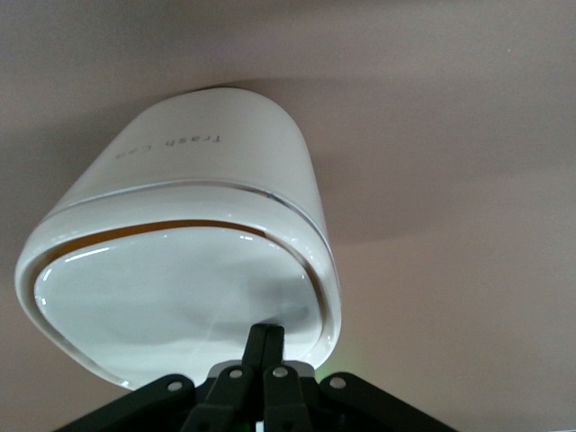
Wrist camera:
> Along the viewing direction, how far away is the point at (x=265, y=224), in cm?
It's roughly 12.1 cm from the lens.
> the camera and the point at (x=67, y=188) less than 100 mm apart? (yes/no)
No.
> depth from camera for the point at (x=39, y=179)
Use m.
I'd estimate 0.257 m.
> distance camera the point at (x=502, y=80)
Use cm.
The depth is 22.4 cm.
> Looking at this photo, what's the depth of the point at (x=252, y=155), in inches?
Somewhere near 5.8 in.
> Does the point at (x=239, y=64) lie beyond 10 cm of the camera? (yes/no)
Yes.
